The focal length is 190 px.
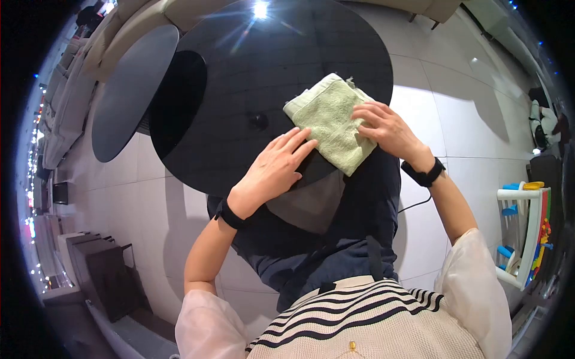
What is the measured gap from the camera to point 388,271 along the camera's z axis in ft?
1.219

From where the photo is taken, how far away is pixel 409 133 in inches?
11.26

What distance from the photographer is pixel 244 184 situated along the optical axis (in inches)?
10.94

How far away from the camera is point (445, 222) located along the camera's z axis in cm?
28.7

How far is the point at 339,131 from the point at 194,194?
73.7cm

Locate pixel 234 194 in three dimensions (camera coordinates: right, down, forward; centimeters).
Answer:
(-9.8, 1.6, 27.3)

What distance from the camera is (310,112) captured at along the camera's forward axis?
36.6cm

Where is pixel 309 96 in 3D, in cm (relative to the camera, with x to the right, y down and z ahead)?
(2.4, -19.3, 37.1)

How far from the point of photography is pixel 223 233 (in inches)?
10.57

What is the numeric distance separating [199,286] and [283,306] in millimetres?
238

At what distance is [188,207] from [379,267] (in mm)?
843

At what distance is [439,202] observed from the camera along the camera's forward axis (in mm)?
287

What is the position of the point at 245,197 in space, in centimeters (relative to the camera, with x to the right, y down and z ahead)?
(-7.8, 1.9, 26.8)

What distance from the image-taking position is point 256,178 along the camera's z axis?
0.278m

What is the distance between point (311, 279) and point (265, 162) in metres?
0.278

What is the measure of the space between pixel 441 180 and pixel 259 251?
1.629ft

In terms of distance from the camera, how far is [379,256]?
38.2 cm

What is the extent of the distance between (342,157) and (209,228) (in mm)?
281
